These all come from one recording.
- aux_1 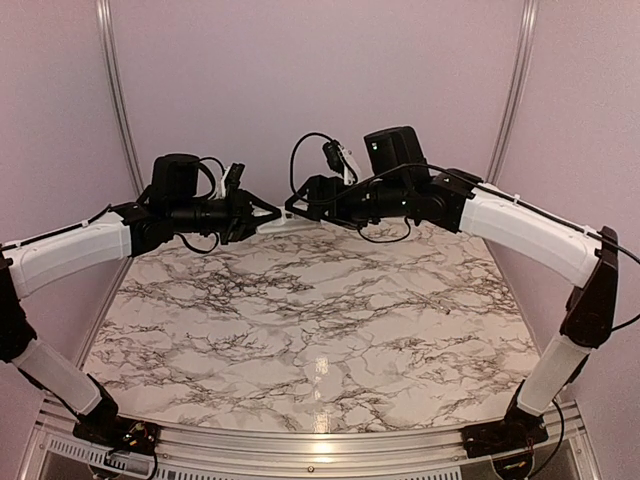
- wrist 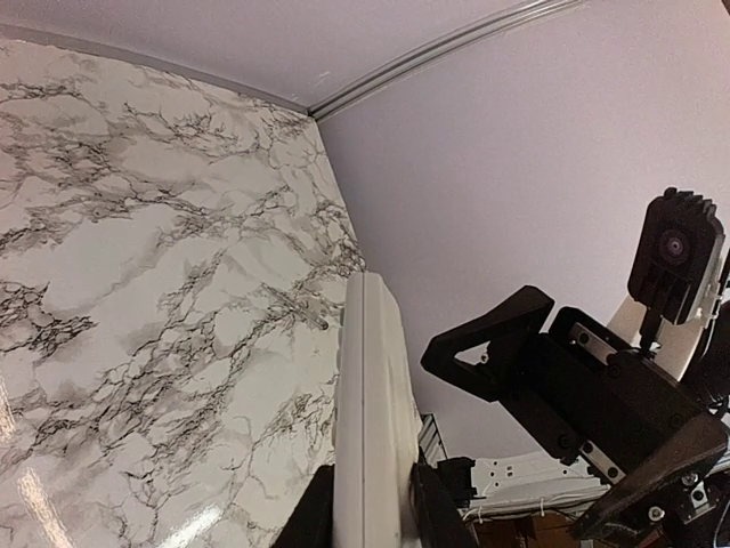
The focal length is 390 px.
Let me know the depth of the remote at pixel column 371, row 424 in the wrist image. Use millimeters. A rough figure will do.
87
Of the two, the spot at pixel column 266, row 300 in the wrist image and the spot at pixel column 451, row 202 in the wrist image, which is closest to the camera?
spot at pixel column 266, row 300 in the wrist image
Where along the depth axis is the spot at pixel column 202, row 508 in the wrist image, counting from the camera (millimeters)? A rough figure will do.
309
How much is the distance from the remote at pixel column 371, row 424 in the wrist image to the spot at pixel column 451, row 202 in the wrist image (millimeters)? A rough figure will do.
690
